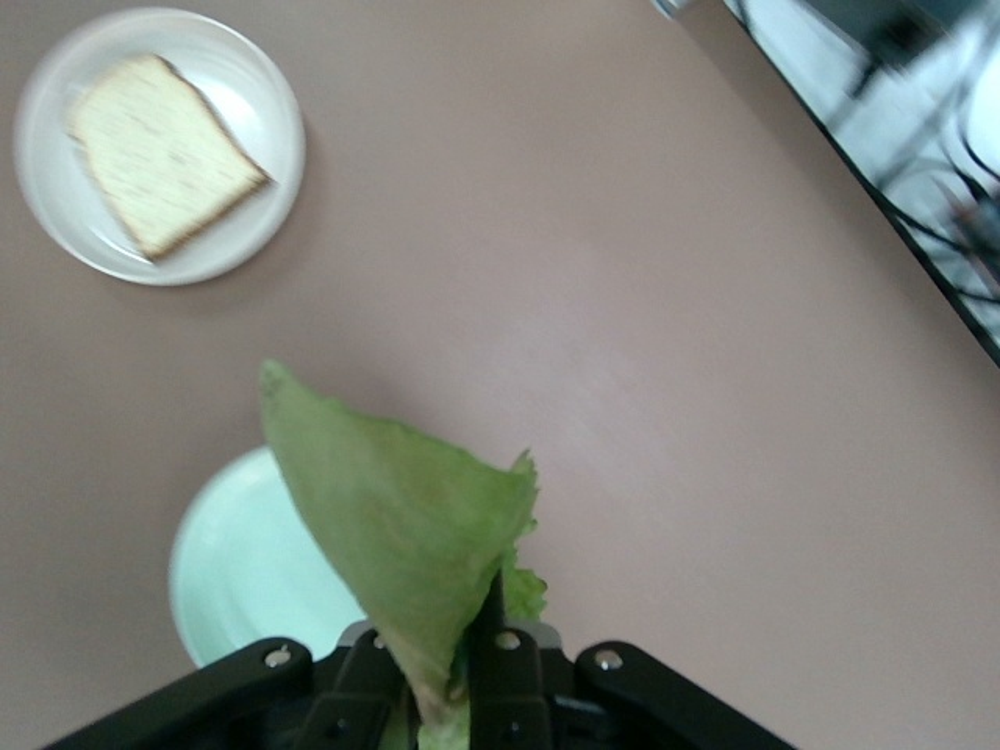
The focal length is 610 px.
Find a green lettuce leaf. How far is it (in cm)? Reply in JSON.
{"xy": [414, 522], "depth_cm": 12.8}
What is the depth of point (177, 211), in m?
0.43
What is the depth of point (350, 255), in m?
0.45
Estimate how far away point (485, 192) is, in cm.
45.7
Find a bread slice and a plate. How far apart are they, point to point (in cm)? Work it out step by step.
Bread slice: pixel (167, 167), depth ≈ 43.6 cm
Plate: pixel (221, 61), depth ≈ 44.4 cm
Offset across the image ≈ 8.9 cm
Depth offset = 44.4 − 43.6 = 0.8 cm
Straight-line distance = √(offset across the image² + depth offset²) = √(8.9² + 0.8²) = 8.9 cm
